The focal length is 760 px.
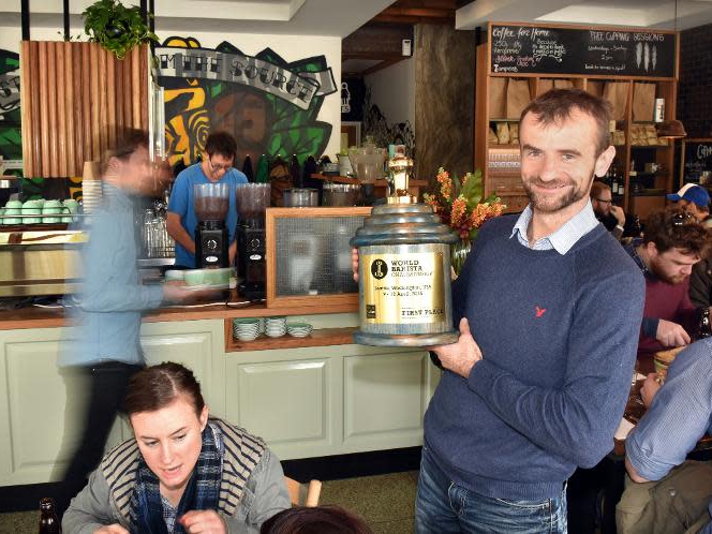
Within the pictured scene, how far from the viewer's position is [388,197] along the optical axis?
1.71 metres

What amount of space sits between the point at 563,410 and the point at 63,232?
287 centimetres

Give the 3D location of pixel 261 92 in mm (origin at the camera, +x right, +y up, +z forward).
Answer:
(-1082, 1987, 8705)

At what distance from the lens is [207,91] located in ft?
27.8

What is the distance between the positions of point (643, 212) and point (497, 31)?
2846mm

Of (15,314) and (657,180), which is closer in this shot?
(15,314)

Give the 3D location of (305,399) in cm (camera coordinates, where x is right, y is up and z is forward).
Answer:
(-26, -68, 392)

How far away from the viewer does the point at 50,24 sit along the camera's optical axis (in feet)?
25.9

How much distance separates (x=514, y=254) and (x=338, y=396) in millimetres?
2421

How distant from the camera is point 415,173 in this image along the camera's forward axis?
9765 mm

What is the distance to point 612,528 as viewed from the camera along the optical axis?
258 cm

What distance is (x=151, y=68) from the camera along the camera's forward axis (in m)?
4.47

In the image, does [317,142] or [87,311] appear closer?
[87,311]

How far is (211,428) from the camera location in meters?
2.04

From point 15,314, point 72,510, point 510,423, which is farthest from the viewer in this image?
point 15,314

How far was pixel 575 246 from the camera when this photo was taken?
159 cm

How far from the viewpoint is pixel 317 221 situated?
377cm

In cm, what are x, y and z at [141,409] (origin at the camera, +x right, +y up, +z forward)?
(-54, -36, 192)

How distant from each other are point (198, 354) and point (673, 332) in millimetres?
2174

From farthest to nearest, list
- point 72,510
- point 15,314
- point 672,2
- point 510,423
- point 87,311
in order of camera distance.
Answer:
point 672,2
point 15,314
point 87,311
point 72,510
point 510,423

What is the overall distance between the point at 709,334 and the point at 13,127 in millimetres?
7196

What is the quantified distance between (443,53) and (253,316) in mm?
6968

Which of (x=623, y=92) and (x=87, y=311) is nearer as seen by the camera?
(x=87, y=311)
